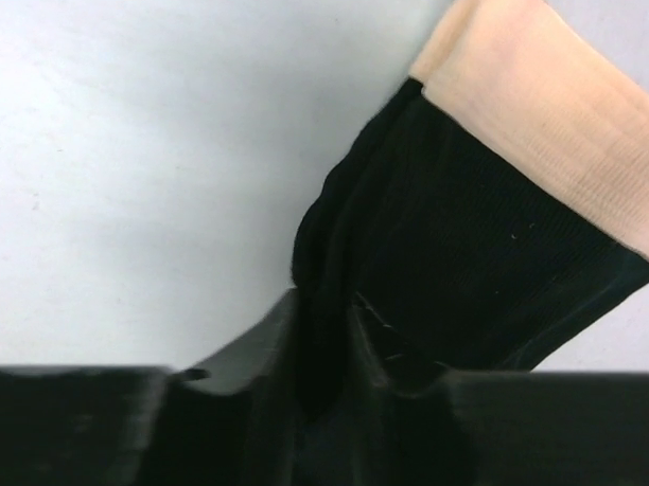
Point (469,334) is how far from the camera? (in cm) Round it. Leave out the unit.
17
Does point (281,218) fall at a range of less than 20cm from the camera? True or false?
True
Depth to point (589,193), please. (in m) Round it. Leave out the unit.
0.16
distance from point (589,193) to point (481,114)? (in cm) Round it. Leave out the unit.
5
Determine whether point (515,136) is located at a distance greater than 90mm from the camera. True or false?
True
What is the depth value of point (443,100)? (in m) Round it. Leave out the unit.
0.14
